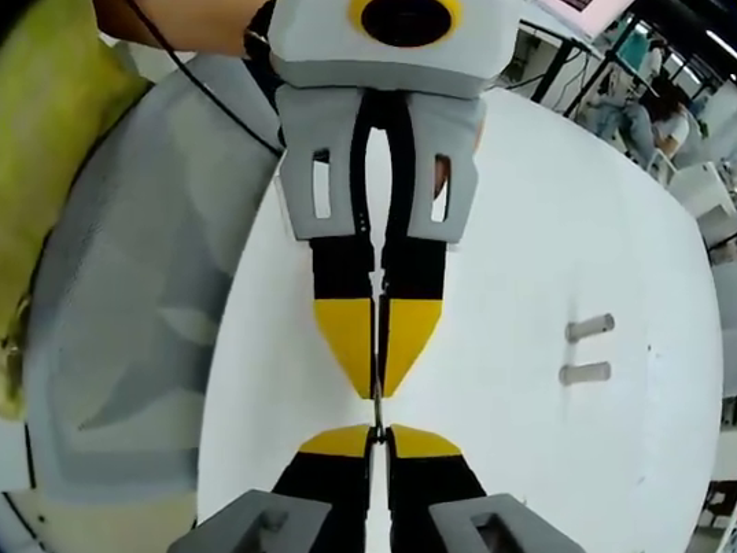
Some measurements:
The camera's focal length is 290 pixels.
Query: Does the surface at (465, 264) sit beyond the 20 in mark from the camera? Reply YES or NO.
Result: NO.
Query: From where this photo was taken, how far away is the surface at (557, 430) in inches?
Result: 9.4 in.
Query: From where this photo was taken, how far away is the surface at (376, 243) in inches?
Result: 11.6 in.
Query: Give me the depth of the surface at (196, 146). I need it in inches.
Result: 9.2 in.
